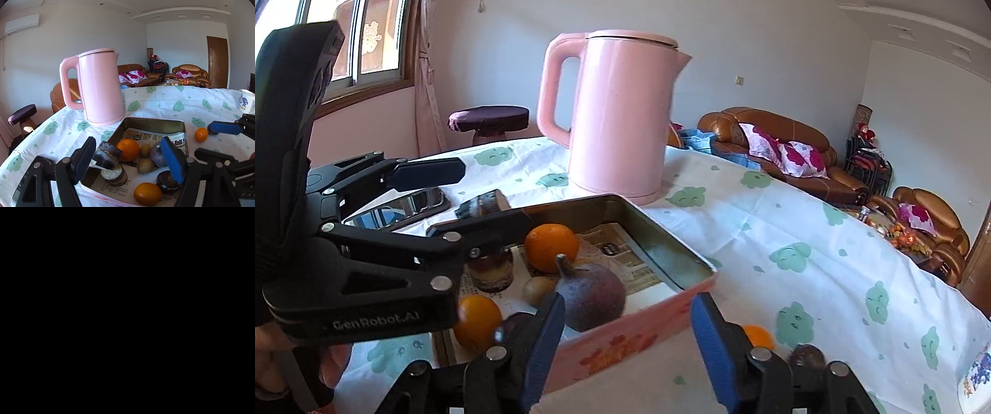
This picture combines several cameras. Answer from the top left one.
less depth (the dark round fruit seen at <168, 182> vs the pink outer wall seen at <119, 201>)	The pink outer wall.
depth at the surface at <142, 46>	4.03 meters.
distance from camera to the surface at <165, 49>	3.91 meters.
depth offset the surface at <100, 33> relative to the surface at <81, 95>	2.18 meters.
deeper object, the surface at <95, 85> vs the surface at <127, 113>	The surface at <127, 113>.
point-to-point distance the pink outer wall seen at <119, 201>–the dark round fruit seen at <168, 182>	0.07 meters.
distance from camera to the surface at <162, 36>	3.77 meters.
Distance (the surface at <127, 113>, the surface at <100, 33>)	2.99 meters.
